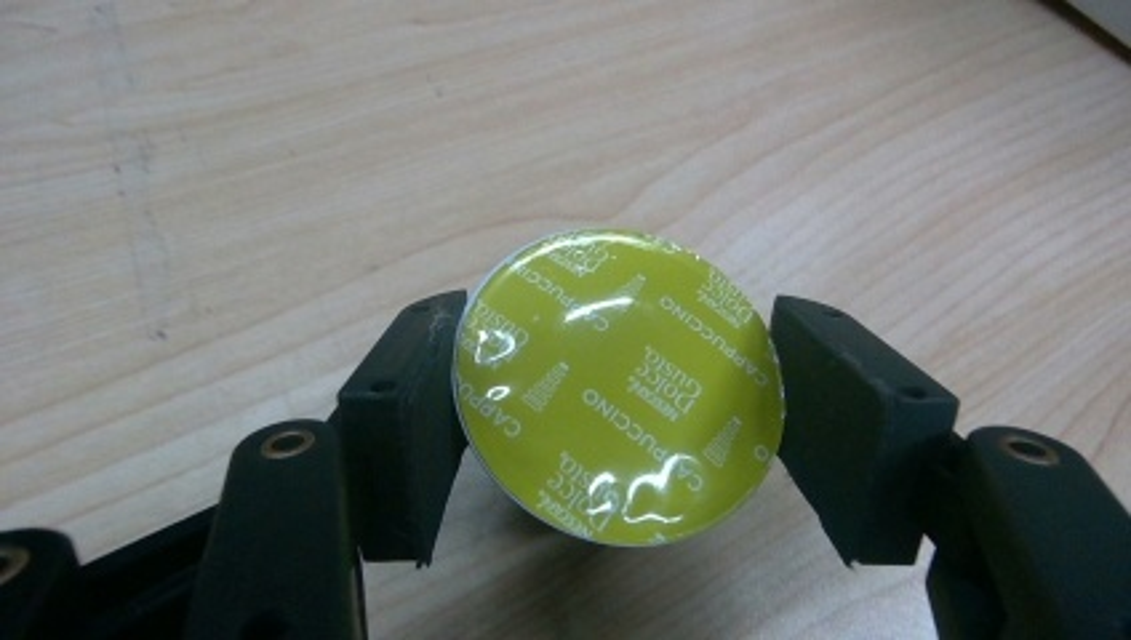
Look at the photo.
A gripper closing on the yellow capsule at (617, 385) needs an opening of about 4.7 cm.
